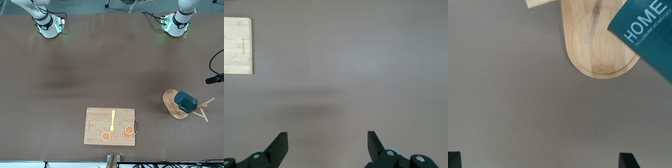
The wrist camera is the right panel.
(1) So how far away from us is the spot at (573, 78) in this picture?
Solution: Close to 19.8 inches.
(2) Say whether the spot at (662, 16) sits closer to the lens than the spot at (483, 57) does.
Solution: Yep.
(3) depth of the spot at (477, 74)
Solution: Looks like 19.6 inches.
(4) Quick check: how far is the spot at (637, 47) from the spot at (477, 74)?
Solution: 13.6 inches
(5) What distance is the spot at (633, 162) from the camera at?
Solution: Close to 5.5 inches.
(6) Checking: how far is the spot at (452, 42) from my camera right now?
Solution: It's roughly 18.7 inches from the lens.
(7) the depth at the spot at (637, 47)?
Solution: That's 9.3 inches.
